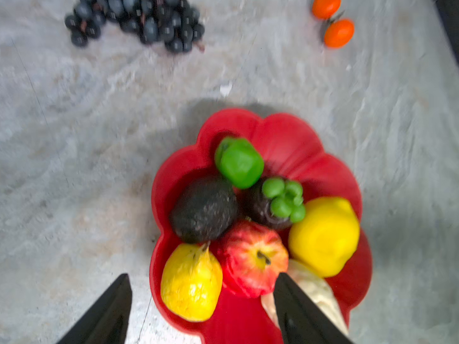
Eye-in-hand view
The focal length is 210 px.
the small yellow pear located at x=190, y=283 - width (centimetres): 4.9
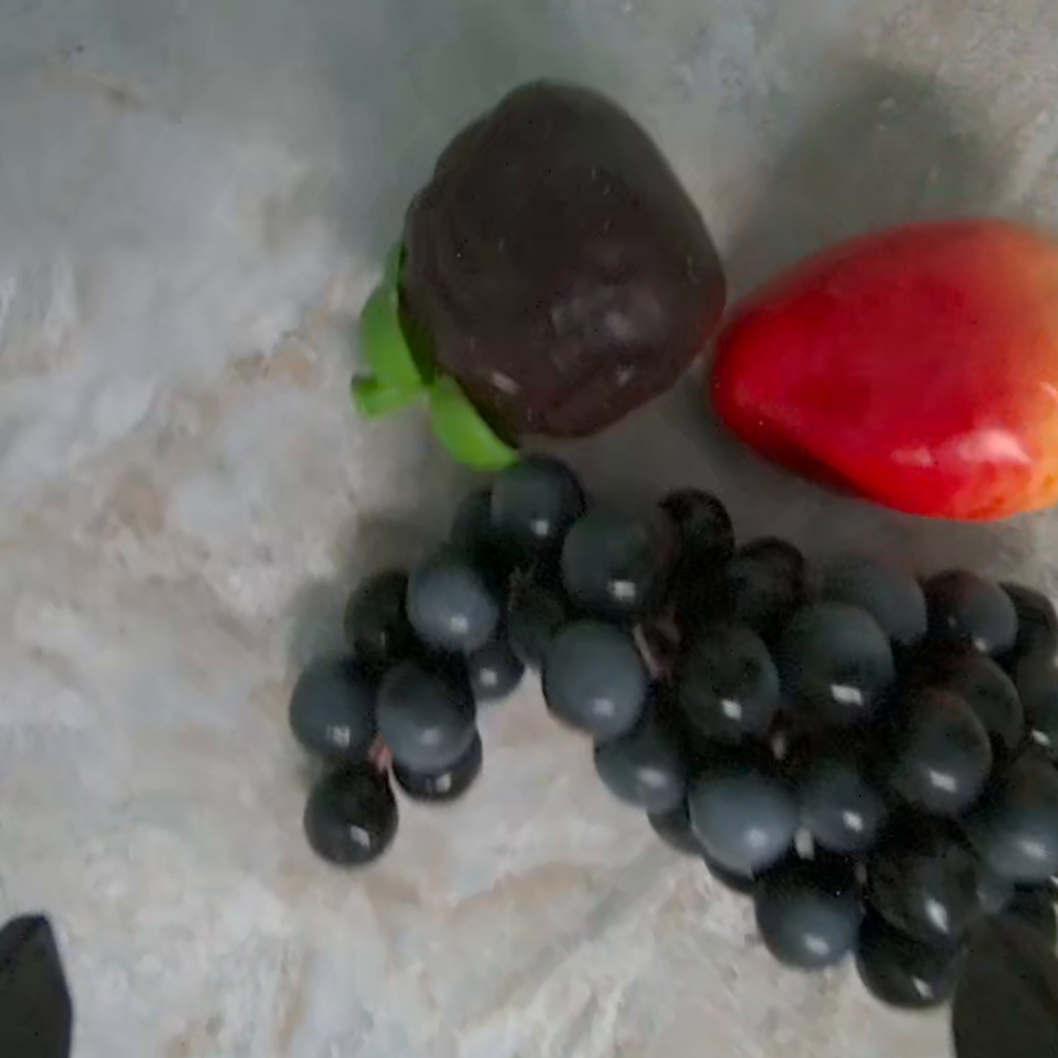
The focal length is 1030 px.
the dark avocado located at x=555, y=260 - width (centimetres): 5.4
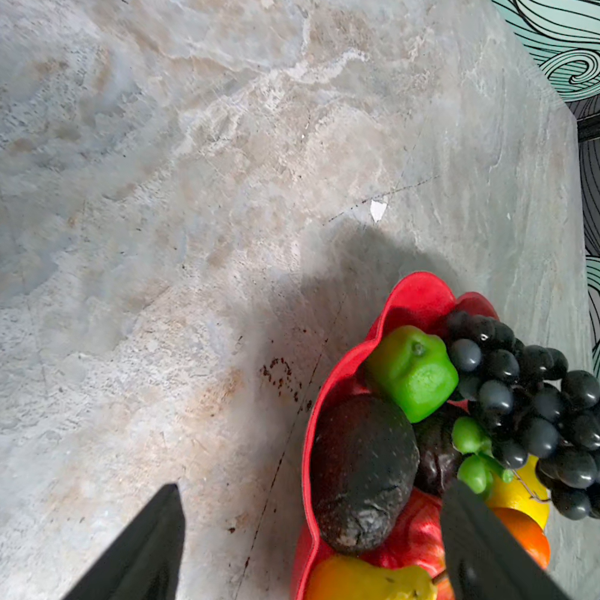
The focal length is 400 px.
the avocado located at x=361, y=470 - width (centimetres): 4.9
